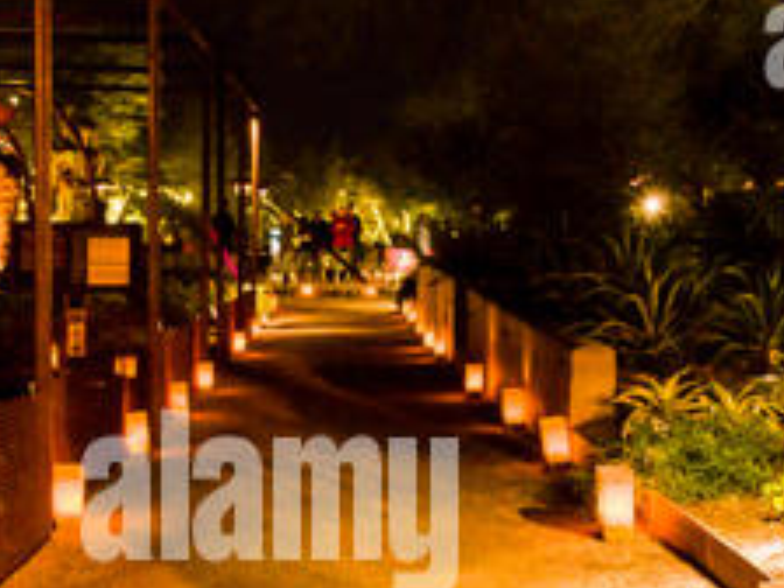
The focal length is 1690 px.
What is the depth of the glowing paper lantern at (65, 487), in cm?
1204.7
